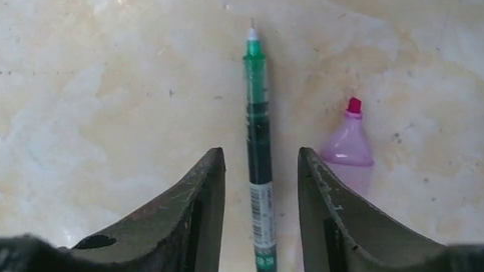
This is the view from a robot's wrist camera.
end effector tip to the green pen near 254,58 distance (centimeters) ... 3.7
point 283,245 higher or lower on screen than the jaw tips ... lower
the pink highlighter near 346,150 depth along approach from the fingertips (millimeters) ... 10
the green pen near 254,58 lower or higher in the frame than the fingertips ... higher
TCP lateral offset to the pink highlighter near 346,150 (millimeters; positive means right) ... +32
